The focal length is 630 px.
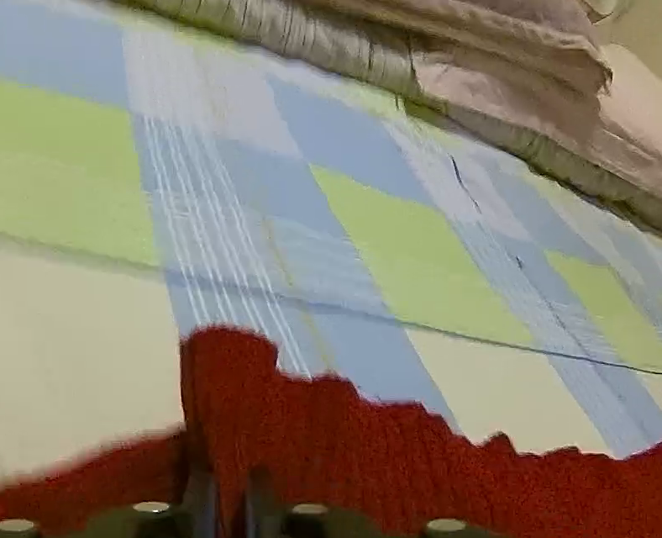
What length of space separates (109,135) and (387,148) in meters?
0.300

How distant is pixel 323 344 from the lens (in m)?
0.293

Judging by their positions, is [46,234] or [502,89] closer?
[46,234]

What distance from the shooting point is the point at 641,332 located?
565 mm

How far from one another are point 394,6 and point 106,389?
2.077 feet

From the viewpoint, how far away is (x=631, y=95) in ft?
3.234

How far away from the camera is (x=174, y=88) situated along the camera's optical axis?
47.0 cm

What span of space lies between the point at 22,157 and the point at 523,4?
27.90 inches

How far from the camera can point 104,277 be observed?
0.250m

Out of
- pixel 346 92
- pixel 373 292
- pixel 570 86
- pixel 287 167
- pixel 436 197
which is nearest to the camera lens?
pixel 373 292

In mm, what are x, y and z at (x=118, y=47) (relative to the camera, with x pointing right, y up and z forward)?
(-171, 189, 492)

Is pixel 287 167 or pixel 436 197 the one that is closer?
pixel 287 167

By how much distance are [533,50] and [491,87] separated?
0.083 meters

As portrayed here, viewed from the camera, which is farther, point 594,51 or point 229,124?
point 594,51

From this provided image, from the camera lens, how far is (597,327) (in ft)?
1.666

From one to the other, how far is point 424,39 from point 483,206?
10.86 inches

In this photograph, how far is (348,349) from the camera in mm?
299

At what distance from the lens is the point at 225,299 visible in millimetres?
283

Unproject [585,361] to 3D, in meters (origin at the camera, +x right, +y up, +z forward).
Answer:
(0.188, -0.063, 0.437)

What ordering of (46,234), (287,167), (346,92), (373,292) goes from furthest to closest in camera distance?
1. (346,92)
2. (287,167)
3. (373,292)
4. (46,234)

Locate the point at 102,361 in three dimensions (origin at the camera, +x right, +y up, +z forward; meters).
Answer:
(-0.079, -0.032, 0.211)

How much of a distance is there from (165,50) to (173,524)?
20.18 inches

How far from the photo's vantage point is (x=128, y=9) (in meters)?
0.573
